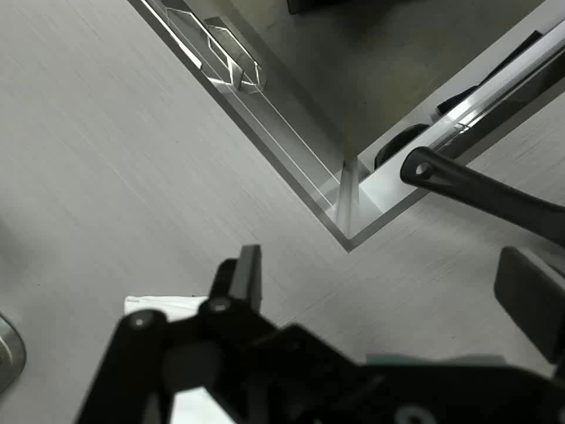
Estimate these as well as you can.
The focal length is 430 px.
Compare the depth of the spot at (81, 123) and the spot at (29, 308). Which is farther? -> the spot at (29, 308)
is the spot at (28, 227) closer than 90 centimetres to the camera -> yes
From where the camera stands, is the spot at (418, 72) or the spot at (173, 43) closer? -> the spot at (173, 43)
